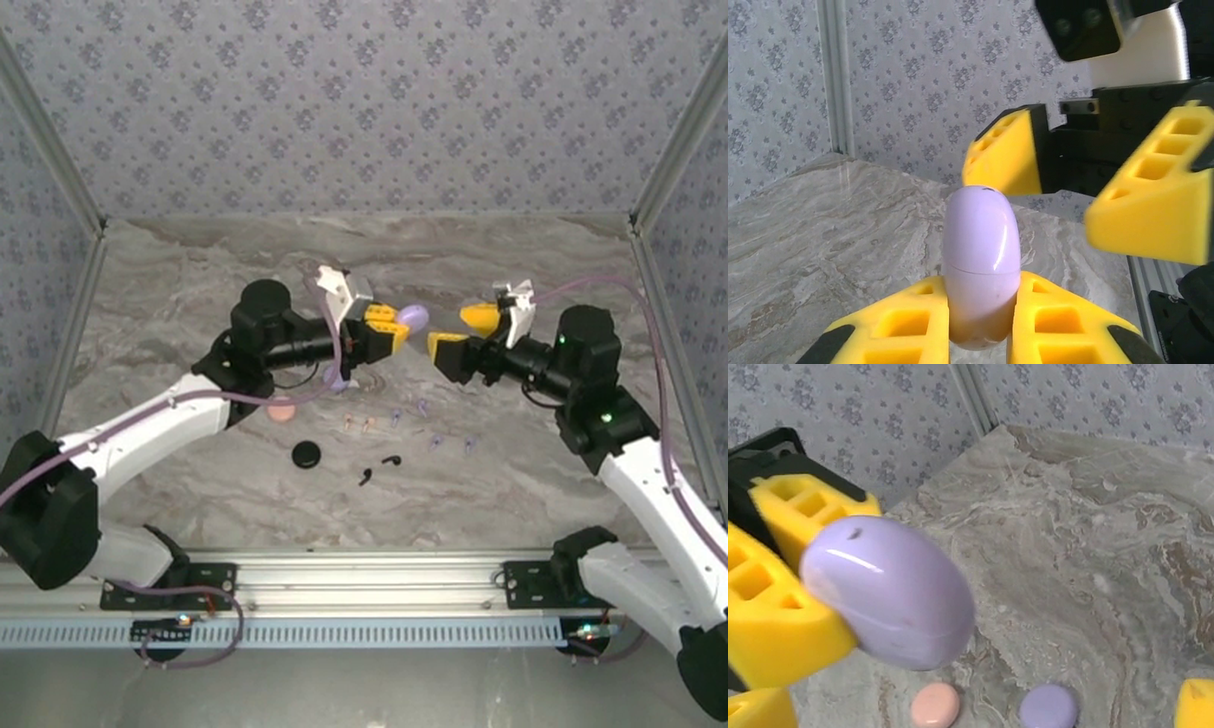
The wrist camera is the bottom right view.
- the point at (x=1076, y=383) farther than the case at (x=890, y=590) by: 24 in
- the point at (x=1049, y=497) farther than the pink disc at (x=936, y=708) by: 9 in
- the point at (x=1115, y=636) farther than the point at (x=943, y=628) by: 13 in
